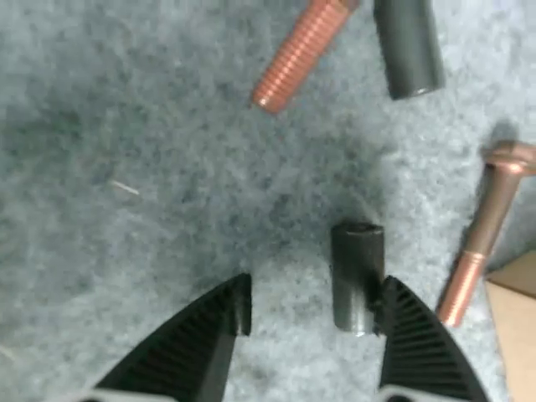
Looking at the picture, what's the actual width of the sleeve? From the image, the width of the sleeve is estimated at 1.8 cm.
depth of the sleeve The estimated depth of the sleeve from the camera is 12.4 cm.
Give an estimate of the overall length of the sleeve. Lengthwise, the sleeve comes in at around 3.8 cm.
